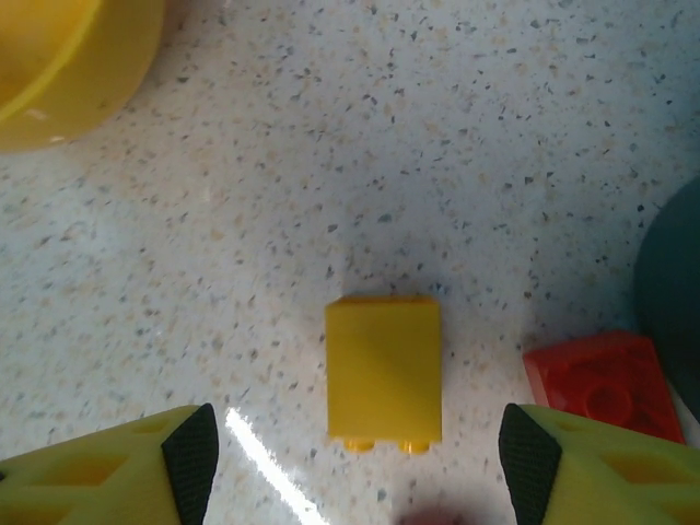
Checking: how far is the spot at pixel (89,455) from my camera right now?
69 mm

Which is further into the scene, the spot at pixel (571,435) or the spot at pixel (359,325)?
the spot at pixel (359,325)

How far is the spot at pixel (72,302) from me, looking through this camera?
164 mm

